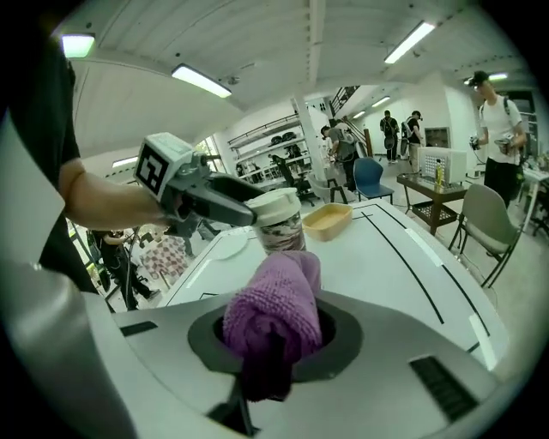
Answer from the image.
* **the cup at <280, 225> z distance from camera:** 17.7 cm
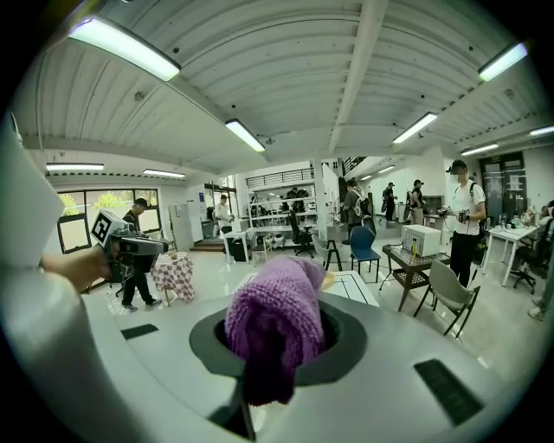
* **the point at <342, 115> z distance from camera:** 176.4 cm
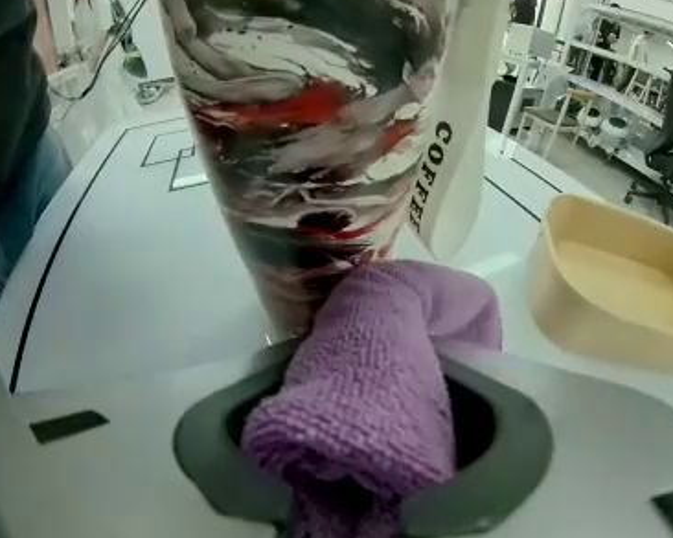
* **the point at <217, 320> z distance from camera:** 17.7 cm
